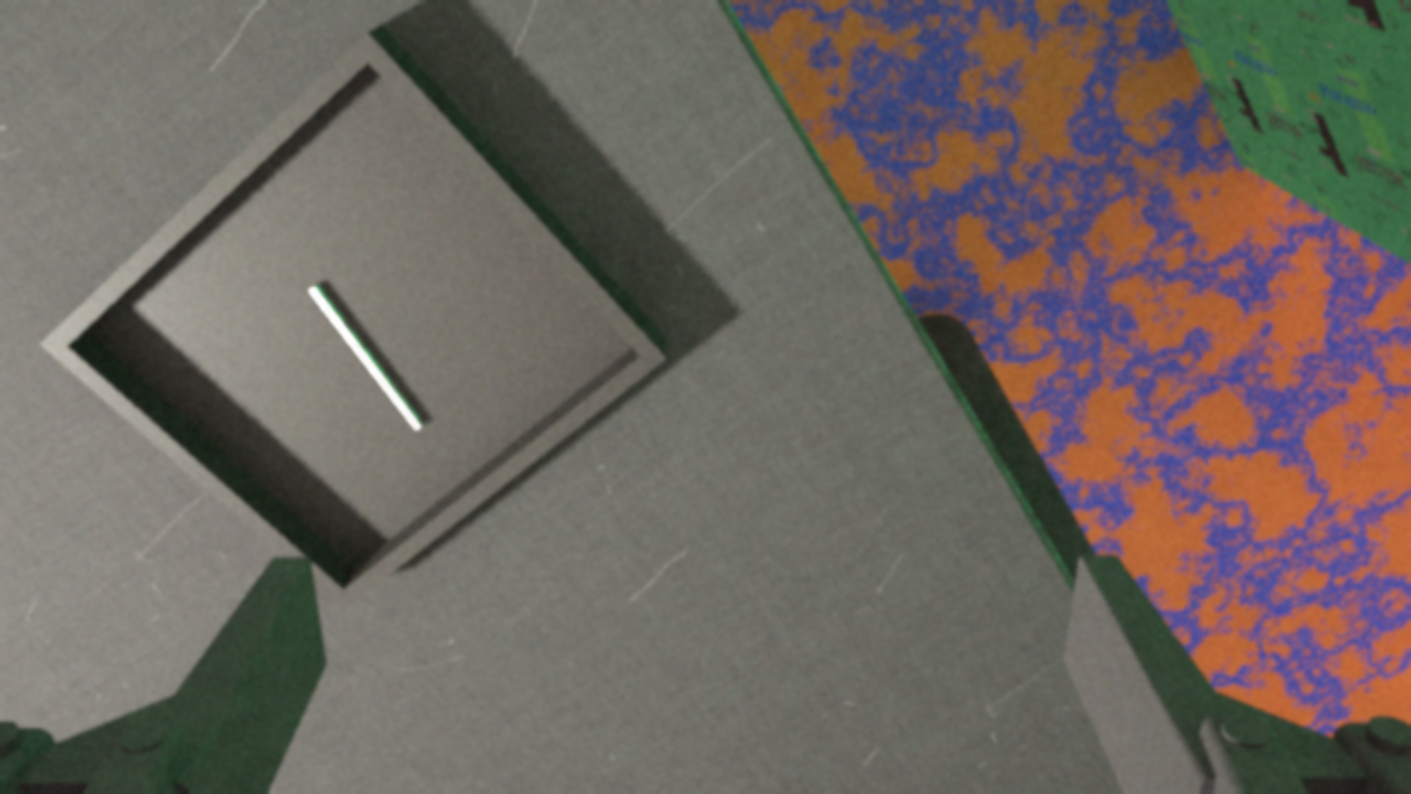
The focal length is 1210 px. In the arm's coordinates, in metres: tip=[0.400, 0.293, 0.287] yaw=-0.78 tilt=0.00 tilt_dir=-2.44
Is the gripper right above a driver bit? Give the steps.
Driver bit: pixel (364, 356)
Spot straight below the gripper: (695, 142)
Error right in the image ≈ -0.122 m
Error up in the image ≈ -0.077 m
Image right, in the arm's axes = (cos(yaw), sin(yaw)) = (cos(-0.78), sin(-0.78)) = (0.711, -0.703)
Image up, in the arm's axes = (-sin(yaw), cos(yaw)) = (0.703, 0.711)
Move = error right × image right + error up × image up = -0.122 × (0.711, -0.703) + (-0.077) × (0.703, 0.711) = (-0.141, 0.031) m
New position = tip + move = (0.400, 0.293) + (-0.141, 0.031) = (0.259, 0.324) m
Distance to move = √((-0.141)² + 0.031²) = 0.144 m
Lined up (within 0.02 m)? 0.144 ≥ 0.02, so no
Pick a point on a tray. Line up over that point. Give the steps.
Tray: pixel (408, 290)
Spot straight below the gripper: (695, 142)
Error right in the image ≈ -0.104 m
Error up in the image ≈ -0.053 m
Image right, in the arm's axes = (cos(yaw), sin(yaw)) = (cos(-0.78), sin(-0.78)) = (0.711, -0.703)
Image up, in the arm's axes = (-sin(yaw), cos(yaw)) = (0.703, 0.711)
Move = error right × image right + error up × image up = -0.104 × (0.711, -0.703) + (-0.053) × (0.703, 0.711) = (-0.111, 0.035) m
New position = tip + move = (0.400, 0.293) + (-0.111, 0.035) = (0.289, 0.328) m
Distance to move = √((-0.111)² + 0.035²) = 0.116 m
Lined up already (within 0.02 m)? 0.116 ≥ 0.02, so no
